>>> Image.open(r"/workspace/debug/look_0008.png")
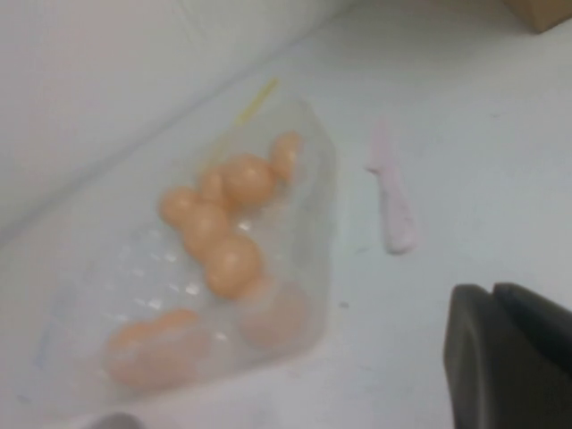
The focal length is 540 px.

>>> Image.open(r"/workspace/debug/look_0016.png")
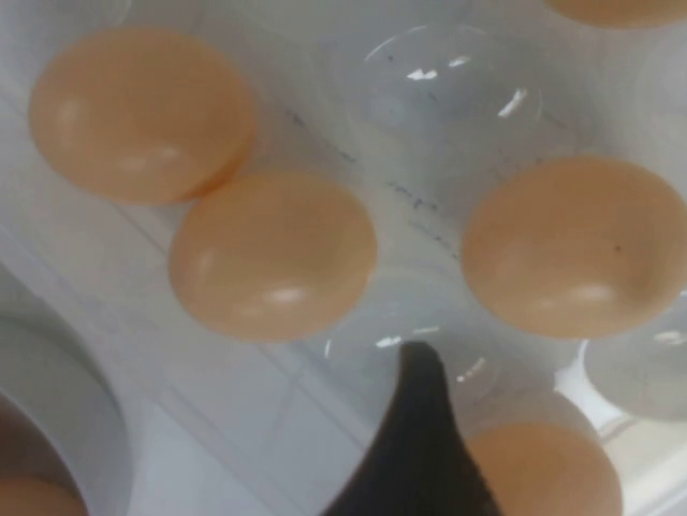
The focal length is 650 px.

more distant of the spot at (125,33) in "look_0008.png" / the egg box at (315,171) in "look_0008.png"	the spot at (125,33) in "look_0008.png"
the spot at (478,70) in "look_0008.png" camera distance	0.446 m
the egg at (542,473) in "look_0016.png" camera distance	0.169 m
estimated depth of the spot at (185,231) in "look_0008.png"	0.471 m
